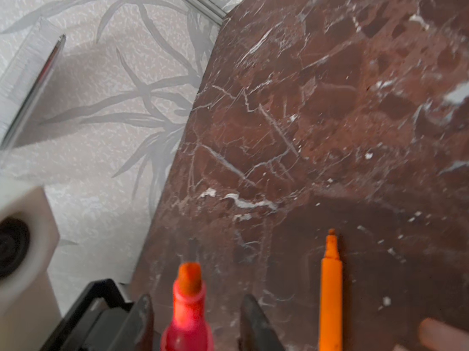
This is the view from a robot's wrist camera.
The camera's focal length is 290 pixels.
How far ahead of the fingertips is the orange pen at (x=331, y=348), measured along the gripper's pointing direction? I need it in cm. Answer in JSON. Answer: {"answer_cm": 6.5}
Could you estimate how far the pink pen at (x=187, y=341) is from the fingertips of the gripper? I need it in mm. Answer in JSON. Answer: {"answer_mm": 18}
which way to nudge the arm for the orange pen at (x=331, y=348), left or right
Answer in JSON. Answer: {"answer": "right"}
